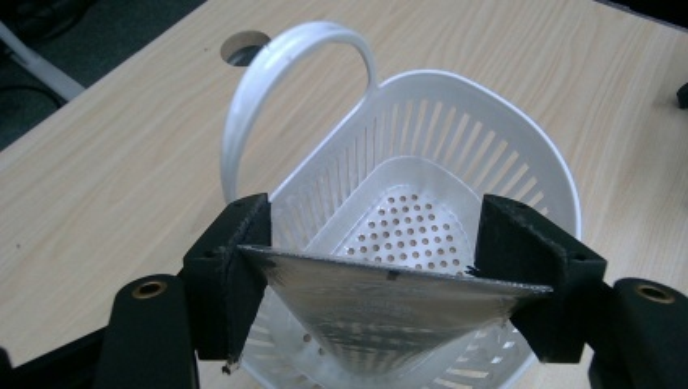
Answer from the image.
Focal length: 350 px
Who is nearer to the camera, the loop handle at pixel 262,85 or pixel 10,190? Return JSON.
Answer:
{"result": "loop handle at pixel 262,85"}
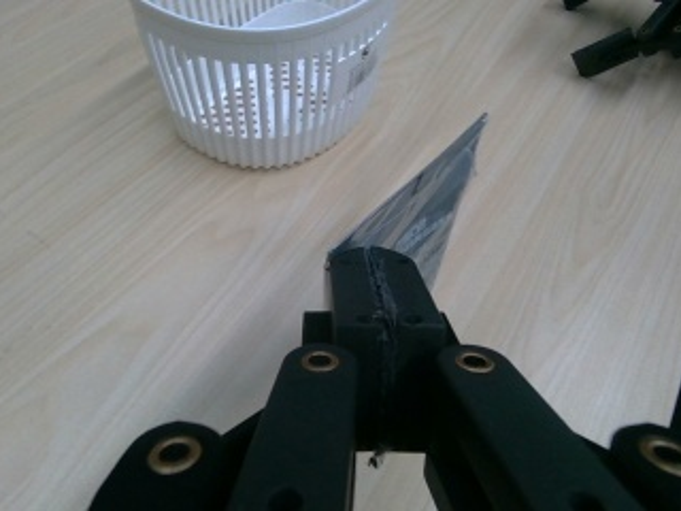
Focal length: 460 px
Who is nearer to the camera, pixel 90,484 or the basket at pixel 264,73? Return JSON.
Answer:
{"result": "pixel 90,484"}
